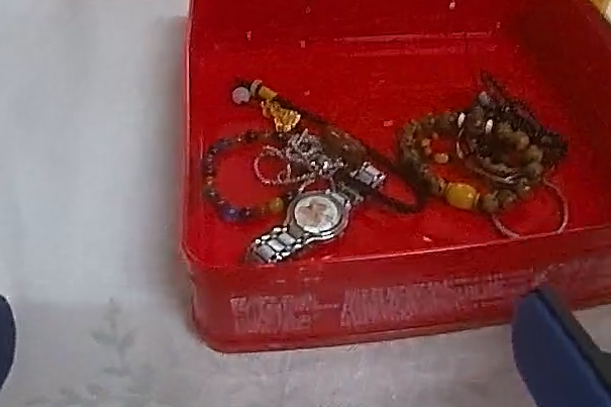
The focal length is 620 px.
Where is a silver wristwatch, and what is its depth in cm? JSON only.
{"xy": [319, 213], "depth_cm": 30.9}
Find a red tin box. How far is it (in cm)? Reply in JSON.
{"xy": [375, 44], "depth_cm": 42.7}
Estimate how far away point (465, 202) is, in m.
0.312
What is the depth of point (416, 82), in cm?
39.9
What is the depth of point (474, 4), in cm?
41.6
